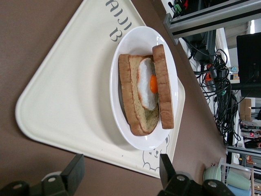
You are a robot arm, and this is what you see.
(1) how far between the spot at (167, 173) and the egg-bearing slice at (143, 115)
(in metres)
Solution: ~0.159 metres
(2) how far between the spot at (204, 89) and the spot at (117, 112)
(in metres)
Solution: ~0.599 metres
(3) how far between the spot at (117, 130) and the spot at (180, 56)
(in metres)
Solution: ~0.344 metres
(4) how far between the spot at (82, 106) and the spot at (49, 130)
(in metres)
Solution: ~0.052 metres
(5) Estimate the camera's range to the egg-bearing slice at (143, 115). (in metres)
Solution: ~0.273 metres
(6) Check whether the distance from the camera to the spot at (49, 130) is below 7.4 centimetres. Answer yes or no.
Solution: no
